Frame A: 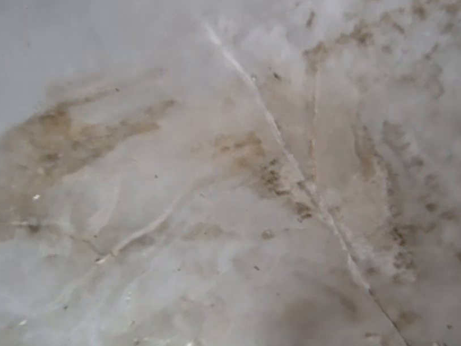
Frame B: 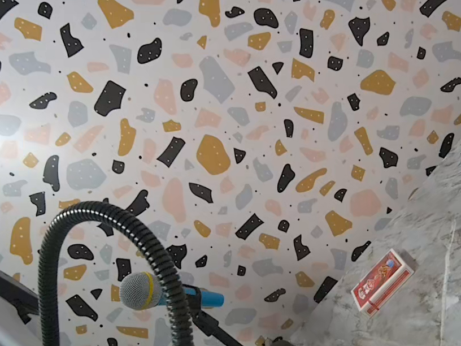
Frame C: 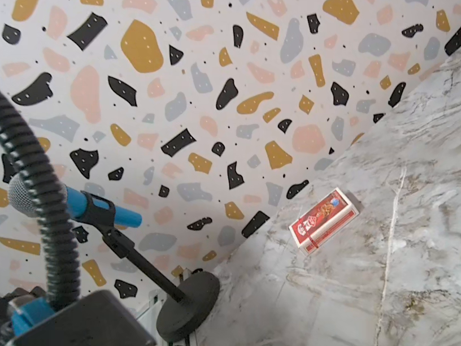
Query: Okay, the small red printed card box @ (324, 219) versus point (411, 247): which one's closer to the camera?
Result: point (411, 247)
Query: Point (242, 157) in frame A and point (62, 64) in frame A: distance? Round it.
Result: roughly 6 centimeters
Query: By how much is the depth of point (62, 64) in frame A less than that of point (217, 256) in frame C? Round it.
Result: 58 centimeters
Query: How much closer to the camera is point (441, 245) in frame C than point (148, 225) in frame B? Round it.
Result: 38 centimeters
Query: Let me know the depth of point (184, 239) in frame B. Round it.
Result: roughly 72 centimeters
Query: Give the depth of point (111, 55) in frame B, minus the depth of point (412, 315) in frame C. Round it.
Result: 39 centimeters
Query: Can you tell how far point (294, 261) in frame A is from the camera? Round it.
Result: roughly 11 centimeters
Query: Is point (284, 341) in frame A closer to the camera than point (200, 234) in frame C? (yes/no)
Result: yes
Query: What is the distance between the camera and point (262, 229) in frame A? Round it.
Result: roughly 11 centimeters
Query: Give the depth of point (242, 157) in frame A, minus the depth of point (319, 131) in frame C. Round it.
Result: -57 centimeters
